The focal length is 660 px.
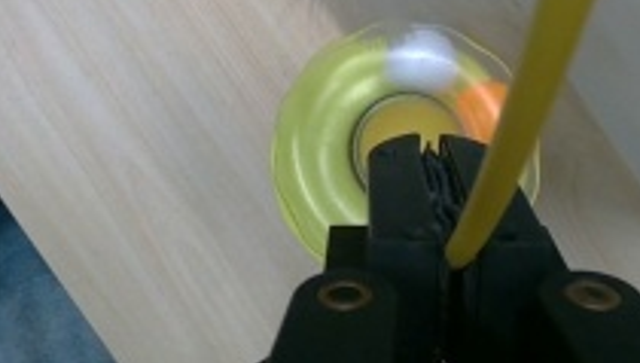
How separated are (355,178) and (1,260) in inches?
11.47

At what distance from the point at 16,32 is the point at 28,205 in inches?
3.48

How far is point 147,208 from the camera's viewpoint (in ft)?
1.134

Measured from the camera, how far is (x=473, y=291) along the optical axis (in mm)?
81

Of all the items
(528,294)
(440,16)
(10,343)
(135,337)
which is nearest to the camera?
(528,294)

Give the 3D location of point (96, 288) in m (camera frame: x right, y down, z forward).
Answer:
(-0.113, 0.054, 0.351)

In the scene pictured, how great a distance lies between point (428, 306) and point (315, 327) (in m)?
0.020

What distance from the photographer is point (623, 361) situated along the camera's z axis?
61mm

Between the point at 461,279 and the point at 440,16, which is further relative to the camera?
the point at 440,16

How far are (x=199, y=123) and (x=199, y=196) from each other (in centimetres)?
3.7

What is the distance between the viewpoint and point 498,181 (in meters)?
0.073

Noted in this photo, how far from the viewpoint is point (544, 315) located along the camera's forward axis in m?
0.071

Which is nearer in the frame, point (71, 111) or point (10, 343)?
point (71, 111)

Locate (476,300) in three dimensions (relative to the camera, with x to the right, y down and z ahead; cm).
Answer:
(1.9, 1.5, 8.1)

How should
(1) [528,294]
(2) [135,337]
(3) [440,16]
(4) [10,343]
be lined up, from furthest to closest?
(4) [10,343], (2) [135,337], (3) [440,16], (1) [528,294]

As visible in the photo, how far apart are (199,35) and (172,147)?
0.059 m

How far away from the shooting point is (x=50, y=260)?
0.352 metres

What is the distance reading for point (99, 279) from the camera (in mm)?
350

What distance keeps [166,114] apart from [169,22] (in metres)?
0.046

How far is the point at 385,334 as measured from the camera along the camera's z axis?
2.71 inches

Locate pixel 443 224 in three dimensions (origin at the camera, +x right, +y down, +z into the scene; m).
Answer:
(0.017, 0.006, 0.091)

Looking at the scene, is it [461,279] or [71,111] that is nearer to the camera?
[461,279]

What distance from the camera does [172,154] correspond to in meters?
0.343
